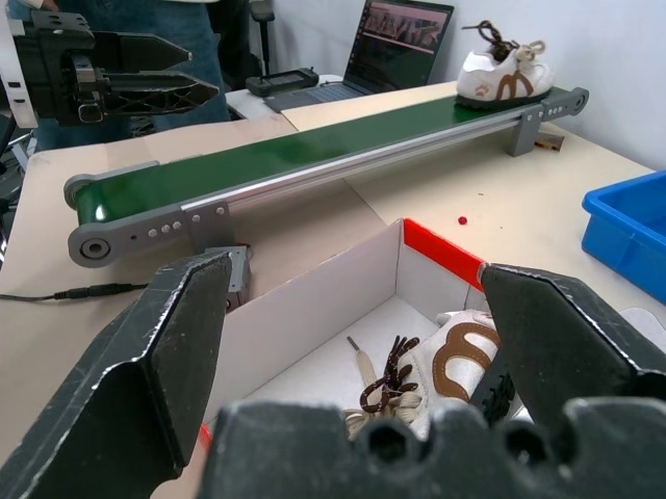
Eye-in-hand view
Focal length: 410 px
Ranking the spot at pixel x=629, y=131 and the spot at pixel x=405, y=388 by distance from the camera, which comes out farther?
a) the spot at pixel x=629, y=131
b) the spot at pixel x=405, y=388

a)

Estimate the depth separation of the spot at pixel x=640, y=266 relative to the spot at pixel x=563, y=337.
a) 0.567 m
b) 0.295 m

b)

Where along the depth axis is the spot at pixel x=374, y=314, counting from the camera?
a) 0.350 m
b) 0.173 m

a)

